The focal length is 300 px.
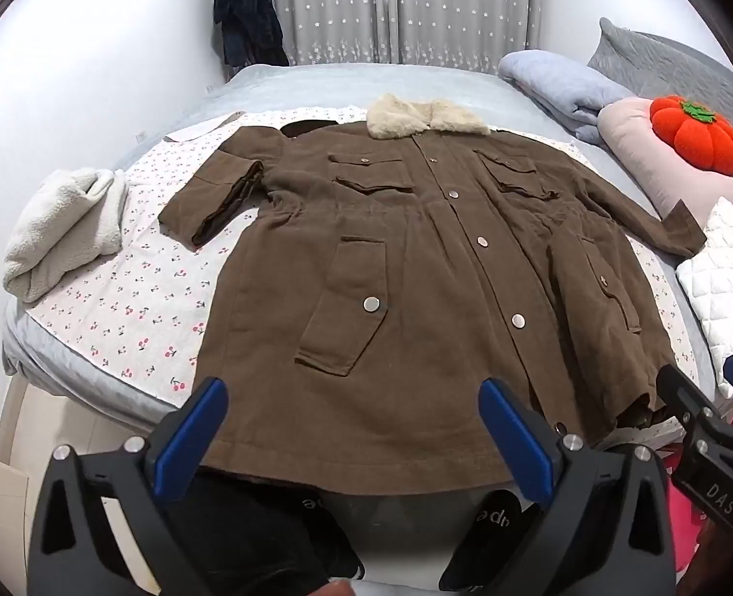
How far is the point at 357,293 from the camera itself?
0.28 meters

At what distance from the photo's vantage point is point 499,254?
0.31m

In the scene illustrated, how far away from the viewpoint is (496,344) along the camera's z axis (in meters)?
0.24

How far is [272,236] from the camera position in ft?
0.99

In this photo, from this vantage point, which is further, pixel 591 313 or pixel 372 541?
pixel 372 541

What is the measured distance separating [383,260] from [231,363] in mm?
170

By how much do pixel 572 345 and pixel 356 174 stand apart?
0.36 metres

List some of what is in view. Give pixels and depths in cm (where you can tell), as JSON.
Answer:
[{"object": "folded cream fleece", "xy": [63, 232]}, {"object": "cherry-print sheet", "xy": [136, 300], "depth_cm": 29.7}, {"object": "cream fur collar", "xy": [426, 117], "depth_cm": 54.8}, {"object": "large brown coat", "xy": [413, 290], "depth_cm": 26.9}, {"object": "grey bed", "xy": [345, 85], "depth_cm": 87.1}]

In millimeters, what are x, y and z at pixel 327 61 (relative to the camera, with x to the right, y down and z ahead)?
(-292, -1910, 1846)

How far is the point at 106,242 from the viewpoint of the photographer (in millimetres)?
331

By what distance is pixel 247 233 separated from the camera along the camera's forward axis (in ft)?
0.97

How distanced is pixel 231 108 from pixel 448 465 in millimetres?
1070

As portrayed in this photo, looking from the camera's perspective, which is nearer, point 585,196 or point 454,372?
point 454,372

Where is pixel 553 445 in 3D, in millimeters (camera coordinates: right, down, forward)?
(53, 42, 65)

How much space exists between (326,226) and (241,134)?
0.31 m

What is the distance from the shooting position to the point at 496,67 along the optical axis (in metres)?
1.70

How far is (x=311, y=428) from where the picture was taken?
0.677ft

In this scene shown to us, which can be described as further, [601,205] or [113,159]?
[113,159]
